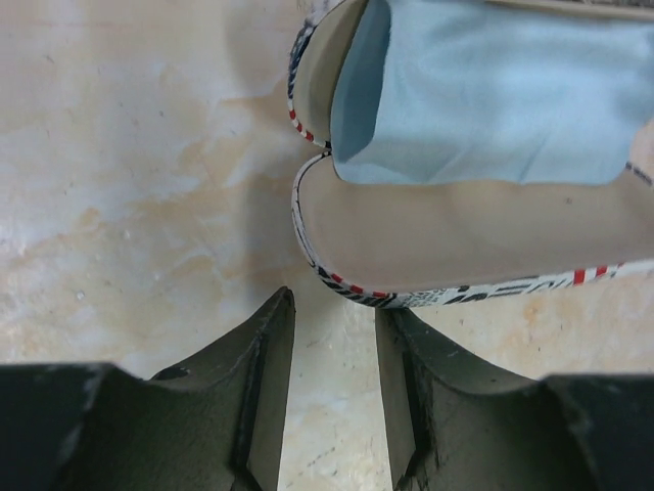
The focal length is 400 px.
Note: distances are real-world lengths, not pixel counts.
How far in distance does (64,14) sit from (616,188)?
215 mm

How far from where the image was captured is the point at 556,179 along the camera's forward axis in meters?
0.168

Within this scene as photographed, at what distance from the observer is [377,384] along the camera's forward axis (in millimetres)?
173

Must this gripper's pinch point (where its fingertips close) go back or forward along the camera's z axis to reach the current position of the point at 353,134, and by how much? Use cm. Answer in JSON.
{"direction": "back", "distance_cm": 2.6}

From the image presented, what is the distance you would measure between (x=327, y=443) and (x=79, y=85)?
0.529 ft

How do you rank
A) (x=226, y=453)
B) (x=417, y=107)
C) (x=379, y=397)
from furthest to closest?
(x=379, y=397), (x=417, y=107), (x=226, y=453)

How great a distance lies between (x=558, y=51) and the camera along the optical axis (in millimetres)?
130

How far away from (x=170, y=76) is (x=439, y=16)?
0.277ft

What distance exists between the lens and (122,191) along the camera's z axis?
12.9cm

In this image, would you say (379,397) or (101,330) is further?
(379,397)

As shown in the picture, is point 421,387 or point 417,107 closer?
point 421,387

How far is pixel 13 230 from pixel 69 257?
1.7 centimetres

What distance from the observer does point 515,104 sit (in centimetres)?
13.5

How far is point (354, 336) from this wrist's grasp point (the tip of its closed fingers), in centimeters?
2.5

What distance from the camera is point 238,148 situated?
5.44 inches

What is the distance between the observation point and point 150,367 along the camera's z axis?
14.2 centimetres

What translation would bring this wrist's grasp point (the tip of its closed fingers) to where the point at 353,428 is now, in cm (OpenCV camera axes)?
(0.8, 6.0, 2.4)

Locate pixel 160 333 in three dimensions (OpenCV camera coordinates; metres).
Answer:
(-0.061, 0.031, 0.141)

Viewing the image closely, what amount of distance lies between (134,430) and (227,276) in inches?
4.19

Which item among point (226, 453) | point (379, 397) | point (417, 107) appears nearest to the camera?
point (226, 453)

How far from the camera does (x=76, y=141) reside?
4.83 inches

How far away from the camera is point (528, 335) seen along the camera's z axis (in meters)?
0.196

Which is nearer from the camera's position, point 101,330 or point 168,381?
point 168,381

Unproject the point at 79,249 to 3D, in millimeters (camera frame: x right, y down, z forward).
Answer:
(-82, 1, 128)

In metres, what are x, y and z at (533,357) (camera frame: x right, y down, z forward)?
(0.102, 0.056, 0.199)

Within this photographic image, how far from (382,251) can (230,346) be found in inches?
2.44

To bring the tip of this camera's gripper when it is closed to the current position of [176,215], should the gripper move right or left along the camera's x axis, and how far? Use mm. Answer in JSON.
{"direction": "left", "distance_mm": 54}
